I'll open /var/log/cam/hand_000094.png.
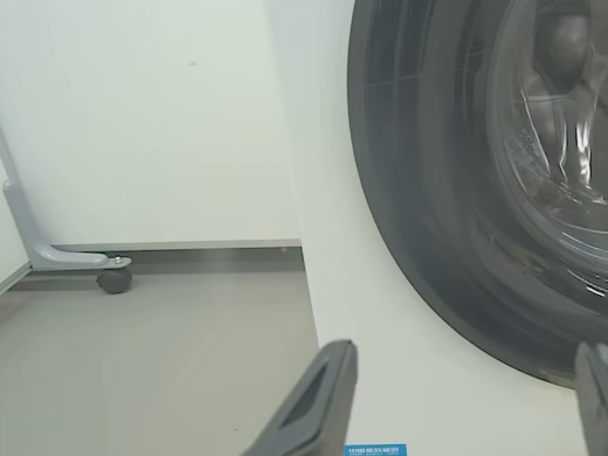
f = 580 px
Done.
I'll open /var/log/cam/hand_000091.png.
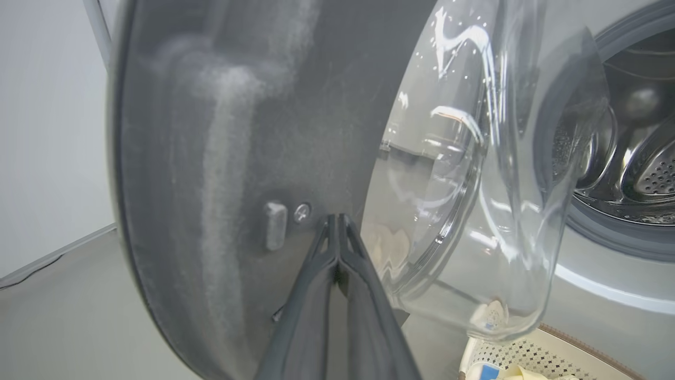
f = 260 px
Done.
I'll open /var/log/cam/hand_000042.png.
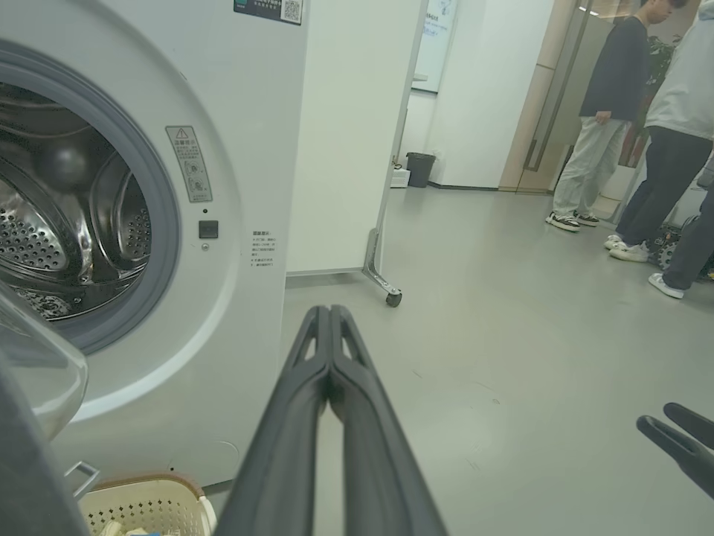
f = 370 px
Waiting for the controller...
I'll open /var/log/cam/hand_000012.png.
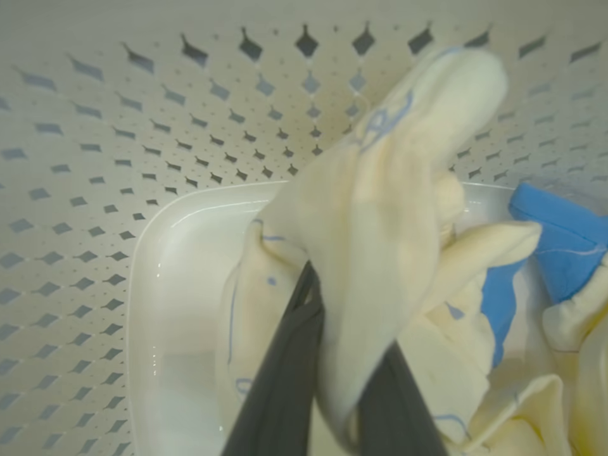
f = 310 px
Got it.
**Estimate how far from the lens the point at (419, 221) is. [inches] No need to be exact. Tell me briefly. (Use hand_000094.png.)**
16 inches, roughly.

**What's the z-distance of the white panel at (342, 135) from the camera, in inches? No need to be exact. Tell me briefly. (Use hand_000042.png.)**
Depth: 44 inches.

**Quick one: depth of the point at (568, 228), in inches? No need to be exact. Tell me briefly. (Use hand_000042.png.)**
Maybe 109 inches.

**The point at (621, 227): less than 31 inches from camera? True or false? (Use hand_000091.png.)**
true

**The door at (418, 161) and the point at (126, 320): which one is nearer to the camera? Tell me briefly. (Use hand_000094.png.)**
Should be the door at (418, 161).

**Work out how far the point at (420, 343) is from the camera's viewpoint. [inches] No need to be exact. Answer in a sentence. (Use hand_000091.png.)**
I'd estimate 22 inches.

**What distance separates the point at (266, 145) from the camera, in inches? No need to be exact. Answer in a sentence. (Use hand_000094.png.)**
It's 45 inches away.

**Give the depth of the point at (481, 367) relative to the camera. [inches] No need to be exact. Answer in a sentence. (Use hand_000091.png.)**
It's 19 inches away.

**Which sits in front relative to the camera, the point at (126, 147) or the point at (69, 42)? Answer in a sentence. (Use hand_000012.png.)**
That would be the point at (69, 42).

